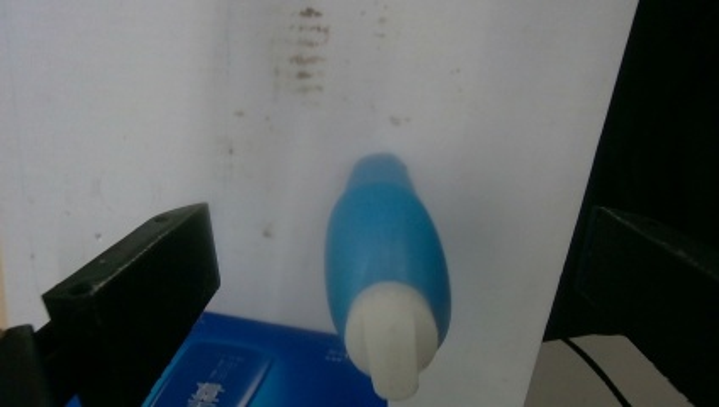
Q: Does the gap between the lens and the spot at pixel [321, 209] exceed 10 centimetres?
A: Yes.
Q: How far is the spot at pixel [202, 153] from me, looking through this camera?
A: Around 30.6 centimetres.
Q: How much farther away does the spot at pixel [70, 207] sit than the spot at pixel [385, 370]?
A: Around 19.6 centimetres.
